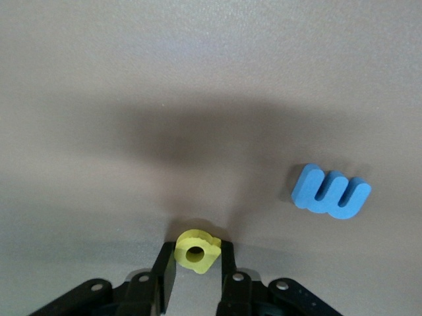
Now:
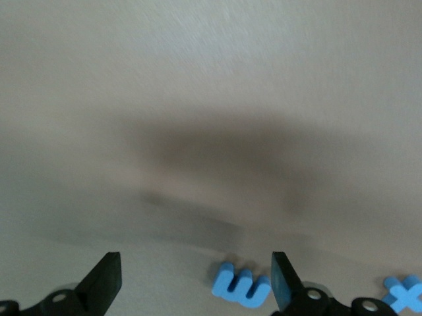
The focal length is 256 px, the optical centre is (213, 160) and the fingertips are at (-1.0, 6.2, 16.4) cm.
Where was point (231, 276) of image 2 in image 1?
[321, 177]
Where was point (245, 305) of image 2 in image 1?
[337, 217]
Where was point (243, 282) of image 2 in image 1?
[336, 183]
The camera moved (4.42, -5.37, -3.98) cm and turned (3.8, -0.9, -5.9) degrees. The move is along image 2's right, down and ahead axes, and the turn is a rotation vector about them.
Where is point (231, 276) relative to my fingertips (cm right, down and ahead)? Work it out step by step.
Same point in image 1: (321, 177)
Lens distortion: small
Corrected for the turn = (321, 177) rotated by (-3.8, 0.9, 5.9) degrees = (323, 206)
Shift in x = 323 - 231 = 92 px
Pixels from centre = 323 - 213 = 110 px
Depth = (focal length * move right - pixels from centre * move ahead) / shift = (256 * 4.42 - 110 * (-3.98)) / 92 = (1131.52 - (-437.8)) / 92 = 1569.32 / 92 = 17.1 cm
Right of the camera = (x - centre x) * depth / focal length = (231 - 213) * 17.1 / 256 = 1.2 cm
Down from the camera = (y - centre y) * depth / focal length = (276 - 160) * 17.1 / 256 = 7.7 cm
Offset = (right, down, depth) - fingertips = (1.2, 7.7, 17.1) - (-1.0, 6.2, 16.4) = (2.2, 1.5, 0.7) cm
Between the fingers? maybe
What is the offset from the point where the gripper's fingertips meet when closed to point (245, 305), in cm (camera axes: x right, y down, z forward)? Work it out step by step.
Same point in image 1: (337, 217)
Lens distortion: small
Corrected for the turn = (337, 217) rotated by (-3.8, 0.9, 5.9) degrees = (337, 249)
Shift in x = 337 - 245 = 92 px
Pixels from centre = 337 - 213 = 124 px
Depth = (focal length * move right - pixels from centre * move ahead) / shift = (256 * 4.42 - 124 * (-3.98)) / 92 = (1131.52 - (-493.52)) / 92 = 1625.04 / 92 = 17.7 cm
Right of the camera ≈ 2.3 cm
Down from the camera ≈ 10.2 cm
Offset = (right, down, depth) - fingertips = (2.3, 10.2, 17.7) - (-1.0, 6.2, 16.4) = (3.3, 4.0, 1.3) cm
Between the fingers? no
